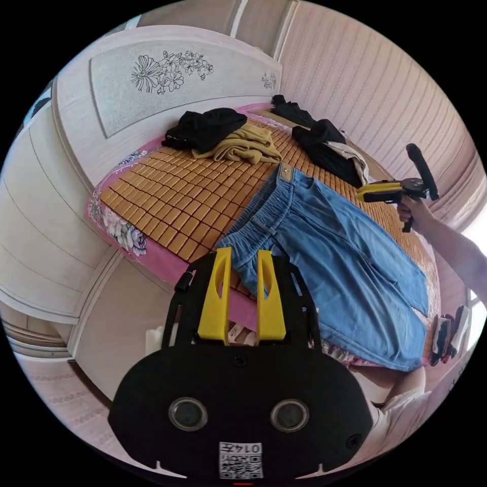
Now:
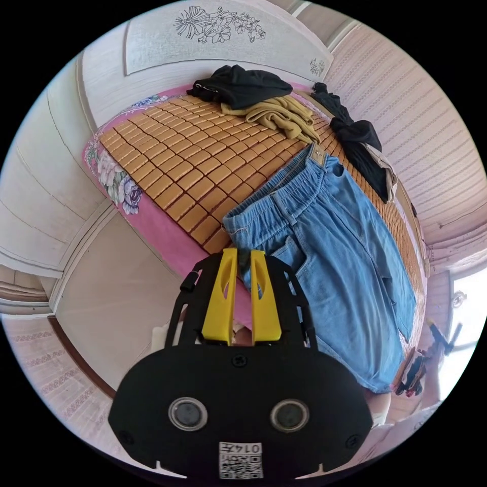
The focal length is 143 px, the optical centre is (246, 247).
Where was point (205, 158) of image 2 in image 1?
[188, 201]
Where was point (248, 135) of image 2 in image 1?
[219, 173]
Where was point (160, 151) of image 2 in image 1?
[153, 203]
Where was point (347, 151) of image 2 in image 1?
[311, 155]
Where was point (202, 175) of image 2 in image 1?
[189, 216]
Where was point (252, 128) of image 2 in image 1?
[220, 165]
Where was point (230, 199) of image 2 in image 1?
[213, 229]
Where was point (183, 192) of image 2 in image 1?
[177, 231]
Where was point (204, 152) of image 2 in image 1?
[186, 198]
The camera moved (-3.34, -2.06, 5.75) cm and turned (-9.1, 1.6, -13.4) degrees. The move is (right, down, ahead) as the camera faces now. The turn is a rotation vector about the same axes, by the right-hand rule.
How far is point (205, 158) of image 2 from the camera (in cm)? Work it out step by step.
Match in image 1: (188, 201)
Lens distortion: too large to triangulate
Depth: about 21.0 cm
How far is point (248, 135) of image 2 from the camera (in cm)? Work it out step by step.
Match in image 1: (219, 173)
Lens distortion: too large to triangulate
Depth: about 25.8 cm
